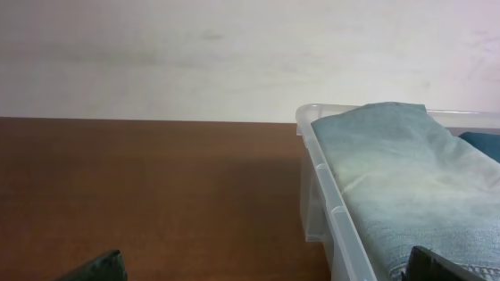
The distance from the gripper fingertips to the denim at (433, 197) is what (cm)? Round it. Spell it out. eighteen centimetres
